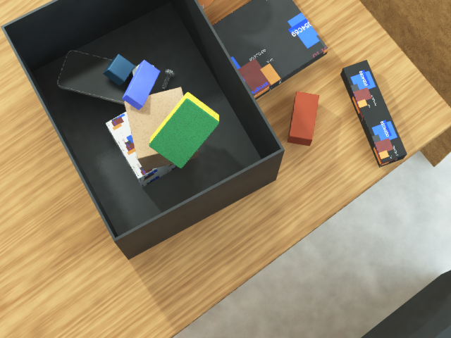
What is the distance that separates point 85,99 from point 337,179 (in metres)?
0.48

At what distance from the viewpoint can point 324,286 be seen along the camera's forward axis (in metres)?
2.39

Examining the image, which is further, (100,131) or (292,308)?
(292,308)

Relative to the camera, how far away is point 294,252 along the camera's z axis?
2.41m

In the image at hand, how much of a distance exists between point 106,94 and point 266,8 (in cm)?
34.3

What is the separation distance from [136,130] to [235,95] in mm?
189

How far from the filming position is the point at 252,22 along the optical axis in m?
1.64

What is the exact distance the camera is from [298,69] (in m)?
1.62

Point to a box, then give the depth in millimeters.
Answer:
(269, 42), 1627 millimeters

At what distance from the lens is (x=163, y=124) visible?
1.41m

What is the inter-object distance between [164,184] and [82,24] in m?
0.32

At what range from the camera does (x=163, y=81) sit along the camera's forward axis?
5.370 feet

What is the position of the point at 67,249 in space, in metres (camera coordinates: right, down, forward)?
(-0.280, 0.143, 1.567)

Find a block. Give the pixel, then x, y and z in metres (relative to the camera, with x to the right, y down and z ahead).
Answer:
(141,84), at (-0.139, -0.139, 1.461)

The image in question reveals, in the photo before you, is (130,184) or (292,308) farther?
(292,308)

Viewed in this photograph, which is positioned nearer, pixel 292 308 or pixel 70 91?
pixel 70 91

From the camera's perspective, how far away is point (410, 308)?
2.10 m

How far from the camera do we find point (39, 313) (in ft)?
5.06

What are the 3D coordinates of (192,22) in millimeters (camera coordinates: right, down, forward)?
(-58, -258, 1561)
